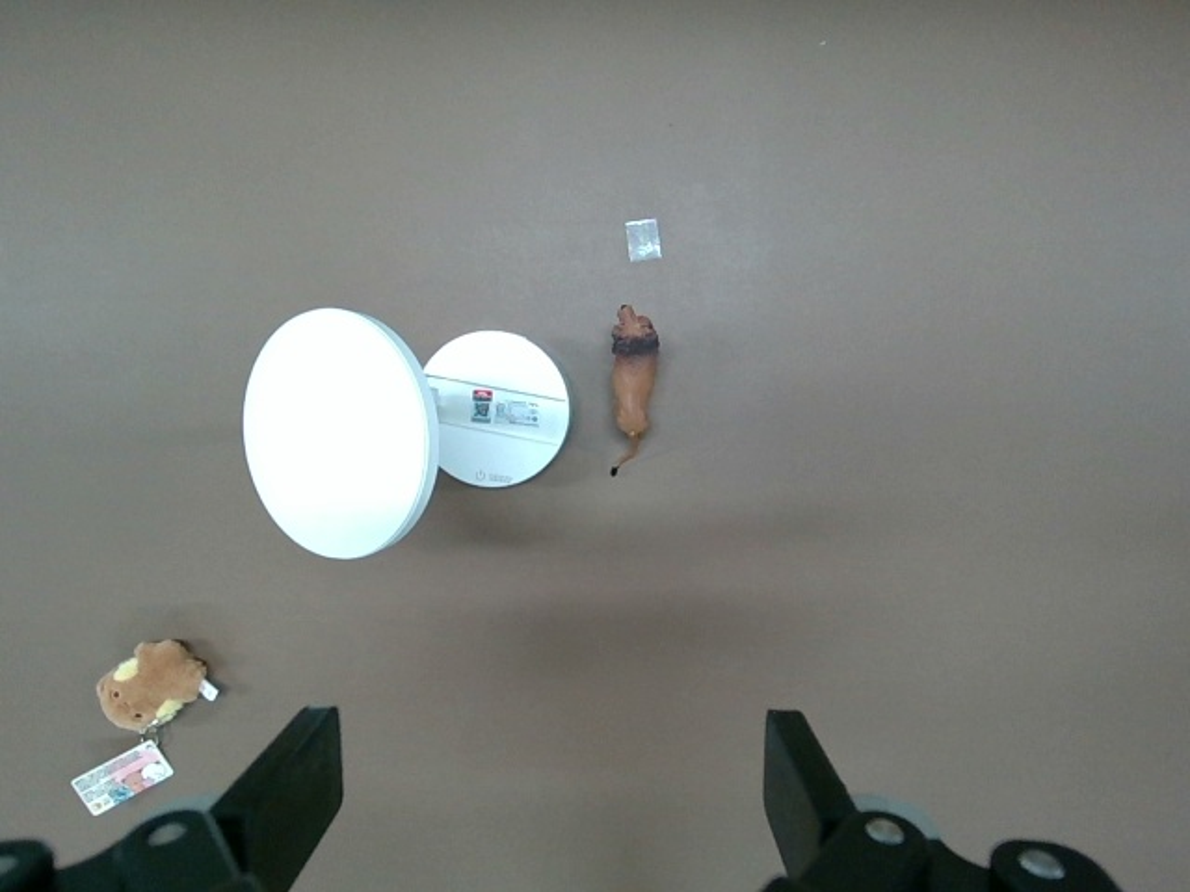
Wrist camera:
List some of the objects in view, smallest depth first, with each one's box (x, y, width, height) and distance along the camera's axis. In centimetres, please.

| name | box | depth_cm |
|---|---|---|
| round white lamp | [244, 308, 325, 251] | 32.9 |
| brown animal figurine | [610, 305, 50, 171] | 49.0 |
| small silver square | [625, 219, 37, 43] | 54.8 |
| brown plush toy | [97, 639, 109, 93] | 56.7 |

